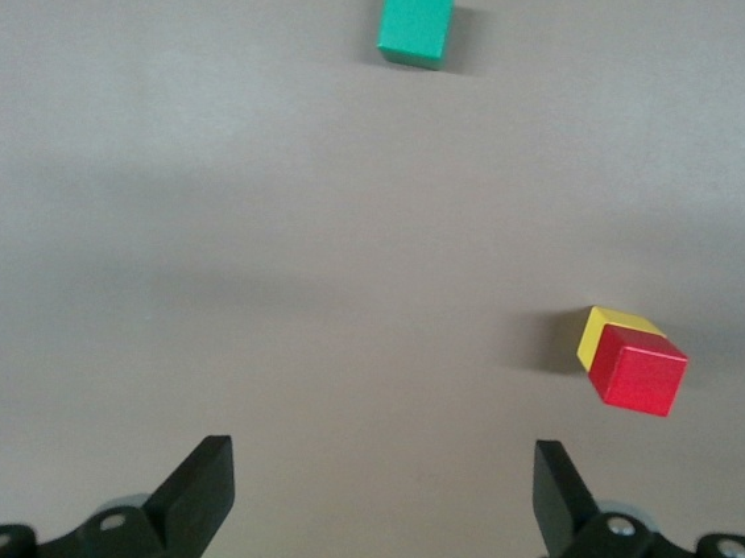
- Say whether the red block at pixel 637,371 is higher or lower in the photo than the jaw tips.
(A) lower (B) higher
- B
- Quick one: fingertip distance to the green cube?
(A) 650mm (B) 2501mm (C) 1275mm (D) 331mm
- D
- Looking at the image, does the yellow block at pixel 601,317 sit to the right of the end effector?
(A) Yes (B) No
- A
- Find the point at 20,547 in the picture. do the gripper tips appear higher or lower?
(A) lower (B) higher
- B
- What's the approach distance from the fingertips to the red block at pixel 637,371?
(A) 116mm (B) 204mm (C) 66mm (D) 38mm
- B
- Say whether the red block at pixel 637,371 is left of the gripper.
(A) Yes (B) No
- B
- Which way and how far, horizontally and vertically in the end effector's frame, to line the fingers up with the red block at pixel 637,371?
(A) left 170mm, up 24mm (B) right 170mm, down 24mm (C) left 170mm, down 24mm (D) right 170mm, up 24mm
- B
